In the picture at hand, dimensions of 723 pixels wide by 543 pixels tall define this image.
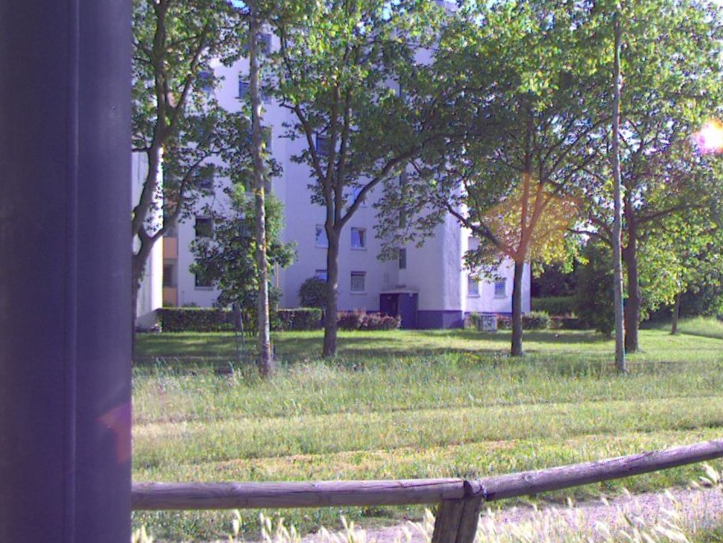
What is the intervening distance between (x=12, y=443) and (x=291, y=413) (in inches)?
157

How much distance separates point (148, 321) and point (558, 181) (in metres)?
21.2

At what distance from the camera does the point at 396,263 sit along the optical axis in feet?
179

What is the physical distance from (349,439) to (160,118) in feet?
50.1

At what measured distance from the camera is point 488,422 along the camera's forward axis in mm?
9441

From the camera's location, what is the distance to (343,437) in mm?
8455

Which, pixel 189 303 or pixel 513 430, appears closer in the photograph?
pixel 513 430

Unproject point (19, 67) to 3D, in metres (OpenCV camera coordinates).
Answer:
(-0.78, -0.44, 1.88)

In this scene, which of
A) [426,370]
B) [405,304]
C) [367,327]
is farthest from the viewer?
[405,304]

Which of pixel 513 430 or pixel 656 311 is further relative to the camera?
pixel 656 311

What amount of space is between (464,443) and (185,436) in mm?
2842

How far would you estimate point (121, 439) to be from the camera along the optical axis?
7884 mm

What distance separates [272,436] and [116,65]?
6810 mm

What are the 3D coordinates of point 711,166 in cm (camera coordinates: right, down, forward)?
(1260, -361, 2886)

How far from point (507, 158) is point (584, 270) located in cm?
1459

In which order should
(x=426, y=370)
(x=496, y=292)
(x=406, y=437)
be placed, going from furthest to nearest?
(x=496, y=292), (x=426, y=370), (x=406, y=437)

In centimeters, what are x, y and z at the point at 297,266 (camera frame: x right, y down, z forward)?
(-397, -23, 5070)

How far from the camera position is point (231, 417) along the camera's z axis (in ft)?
33.7

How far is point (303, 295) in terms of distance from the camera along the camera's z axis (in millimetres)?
48302

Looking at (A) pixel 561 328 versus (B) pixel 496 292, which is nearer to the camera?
(A) pixel 561 328

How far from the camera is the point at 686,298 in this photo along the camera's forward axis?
65.4 metres

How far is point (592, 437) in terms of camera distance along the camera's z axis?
8.58 meters

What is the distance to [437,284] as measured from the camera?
51.5 m
